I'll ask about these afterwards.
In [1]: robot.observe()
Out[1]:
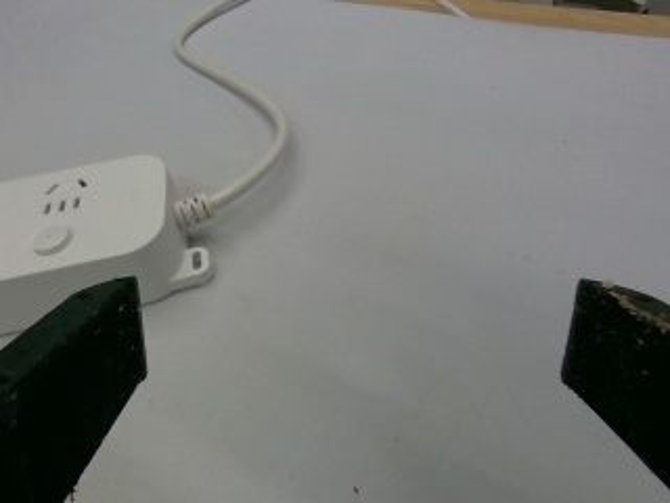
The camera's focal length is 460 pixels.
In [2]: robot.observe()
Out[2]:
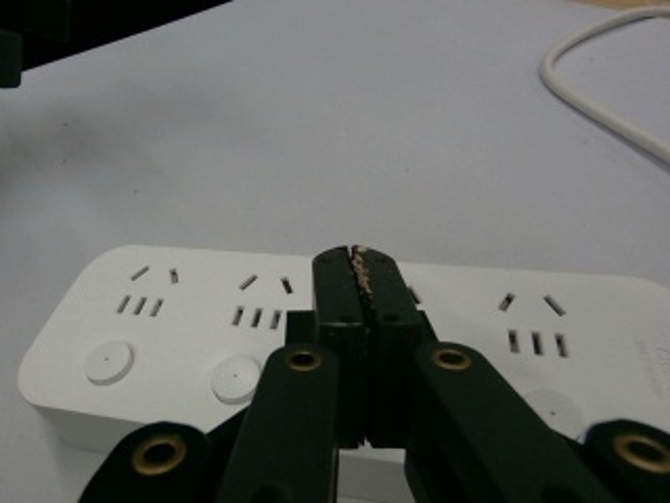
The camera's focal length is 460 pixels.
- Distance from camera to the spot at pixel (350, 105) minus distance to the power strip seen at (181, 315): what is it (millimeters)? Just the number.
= 144
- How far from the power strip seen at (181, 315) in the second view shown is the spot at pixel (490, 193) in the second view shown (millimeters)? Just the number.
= 154
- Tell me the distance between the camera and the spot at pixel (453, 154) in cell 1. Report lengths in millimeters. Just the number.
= 245
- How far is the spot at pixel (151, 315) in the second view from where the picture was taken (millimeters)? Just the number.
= 147
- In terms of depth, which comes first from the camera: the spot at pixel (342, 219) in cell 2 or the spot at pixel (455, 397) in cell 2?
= spot at pixel (455, 397) in cell 2
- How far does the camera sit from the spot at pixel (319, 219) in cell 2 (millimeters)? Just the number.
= 219
